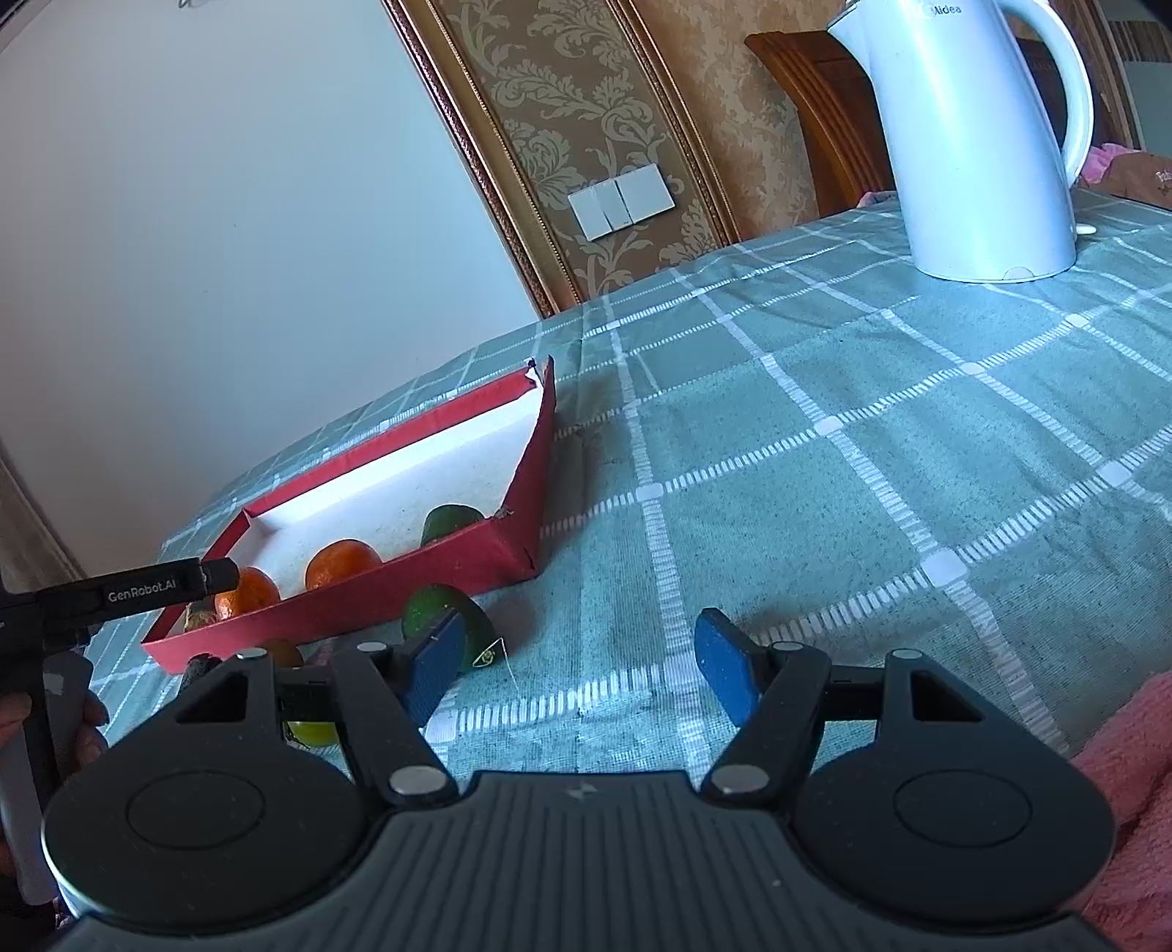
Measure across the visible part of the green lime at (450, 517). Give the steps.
Real size: about 2.6 cm
Endpoints: (423, 530), (473, 507)
Apparent size = sqrt((473 - 423)^2 + (530 - 507)^2) = 55 px
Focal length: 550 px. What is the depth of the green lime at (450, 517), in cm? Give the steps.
Depth = focal length * real size / apparent size = 550 * 2.6 / 55 = 26.0 cm
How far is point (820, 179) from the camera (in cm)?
90.8
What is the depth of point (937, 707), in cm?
6.9
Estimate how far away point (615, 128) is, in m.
0.80
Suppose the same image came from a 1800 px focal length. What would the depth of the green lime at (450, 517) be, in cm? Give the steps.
Depth = focal length * real size / apparent size = 1800 * 2.6 / 55 = 85.1 cm
